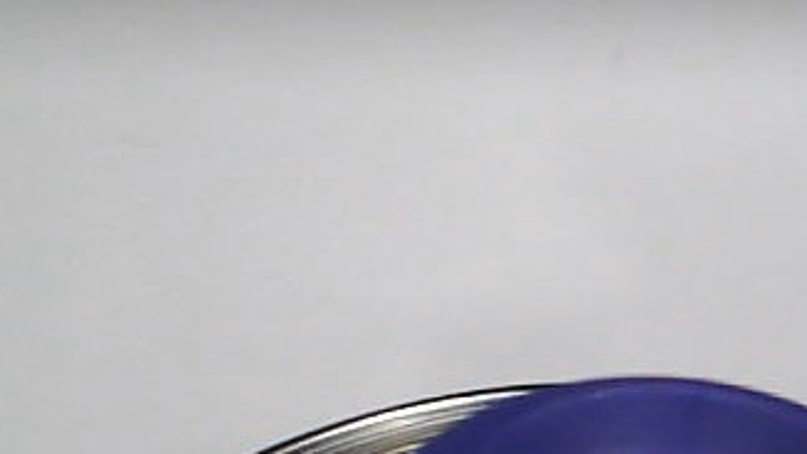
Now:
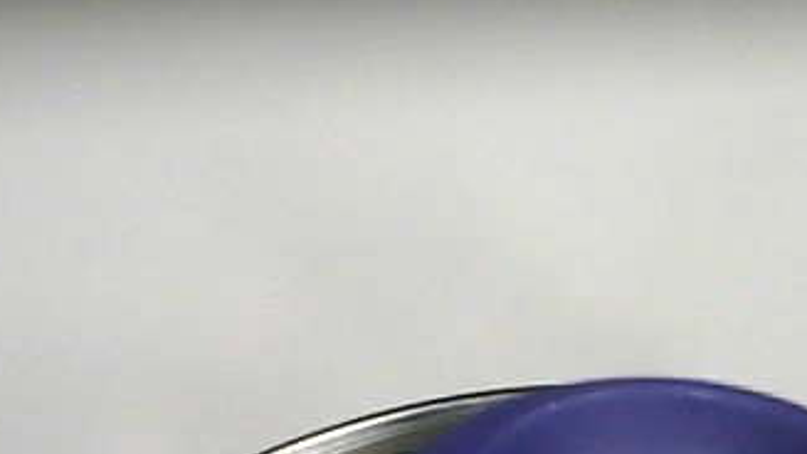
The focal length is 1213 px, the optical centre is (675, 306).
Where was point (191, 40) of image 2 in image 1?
out of view
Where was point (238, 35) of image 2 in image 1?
out of view
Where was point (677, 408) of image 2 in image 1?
moved
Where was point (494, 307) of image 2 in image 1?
out of view
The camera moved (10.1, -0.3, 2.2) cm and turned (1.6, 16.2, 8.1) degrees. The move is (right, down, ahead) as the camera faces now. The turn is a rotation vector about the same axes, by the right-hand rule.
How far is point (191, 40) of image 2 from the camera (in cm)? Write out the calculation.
Match in image 1: out of view, so can't triangulate
Depth ≈ 33.6 cm
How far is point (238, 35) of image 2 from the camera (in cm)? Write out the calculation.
Match in image 1: out of view, so can't triangulate
Depth ≈ 34.1 cm
